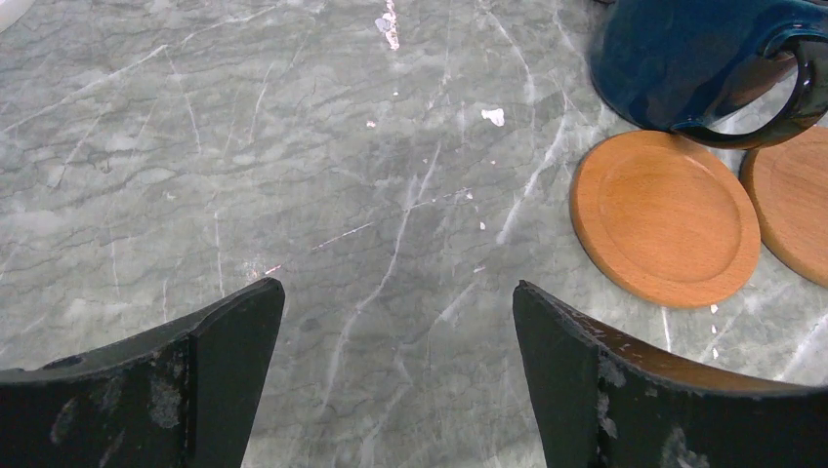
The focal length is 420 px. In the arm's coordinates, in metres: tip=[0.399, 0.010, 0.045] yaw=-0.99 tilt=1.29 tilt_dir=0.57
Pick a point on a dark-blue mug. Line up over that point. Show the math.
Dark-blue mug: pixel (688, 56)
Where the gripper would land: (393, 307)
Gap right in the picture ≈ 0.119 m
Gap up in the picture ≈ 0.098 m
Picture right, in the arm's axes = (cos(yaw), sin(yaw)) = (cos(-0.99), sin(-0.99)) = (0.549, -0.836)
Picture up, in the arm's axes = (-sin(yaw), cos(yaw)) = (0.836, 0.549)
Move = gap right · picture right + gap up · picture up = 0.119 · (0.549, -0.836) + 0.098 · (0.836, 0.549) = (0.147, -0.046) m
Goal = tip + move = (0.399, 0.010) + (0.147, -0.046) = (0.546, -0.036) m
Distance to move = √(0.147² + (-0.046)²) = 0.154 m
Lined up to begin with (within 0.02 m)? 0.154 ≥ 0.02, so no
